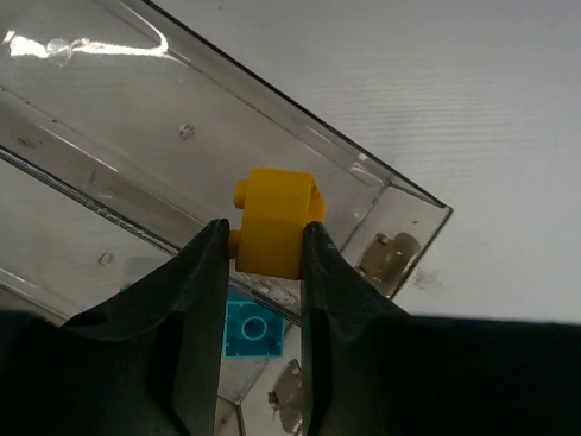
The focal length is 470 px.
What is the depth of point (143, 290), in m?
0.09
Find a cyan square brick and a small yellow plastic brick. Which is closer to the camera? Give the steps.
Cyan square brick: at (253, 329), depth ≈ 23.8 cm
Small yellow plastic brick: at (277, 222), depth ≈ 13.6 cm
Compare the depths: 13.6 < 23.8
Closer: small yellow plastic brick
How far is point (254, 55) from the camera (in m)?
0.24
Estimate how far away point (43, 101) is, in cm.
22.2
